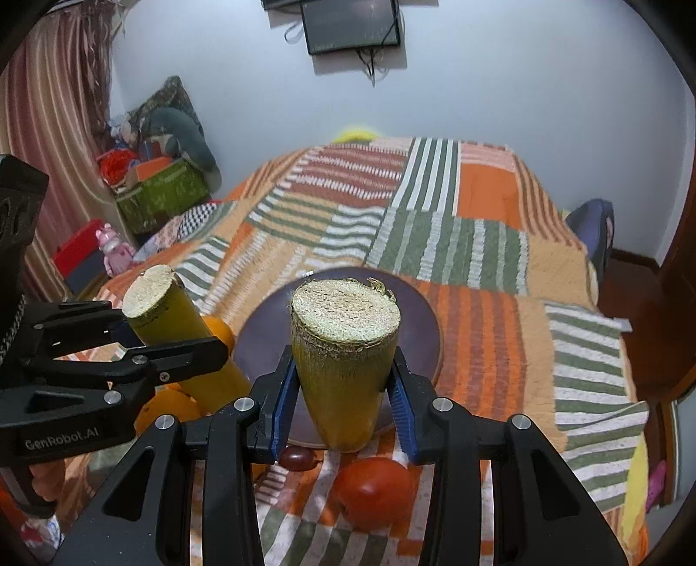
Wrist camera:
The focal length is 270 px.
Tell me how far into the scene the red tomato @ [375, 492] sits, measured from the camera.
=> The depth is 11.5cm.
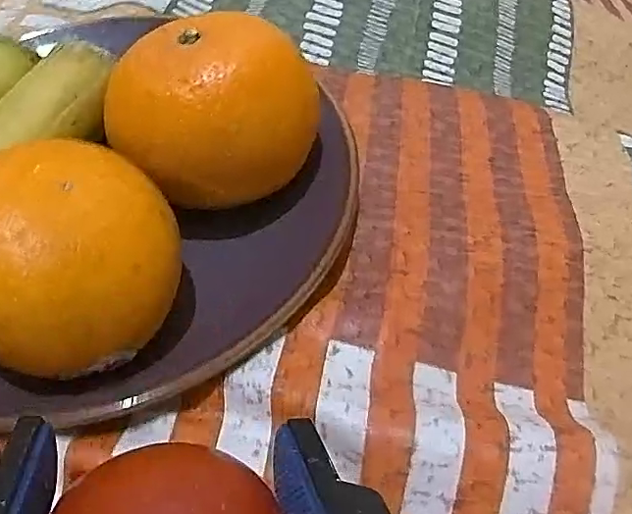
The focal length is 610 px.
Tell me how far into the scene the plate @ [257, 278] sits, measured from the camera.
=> The depth is 16.7cm.
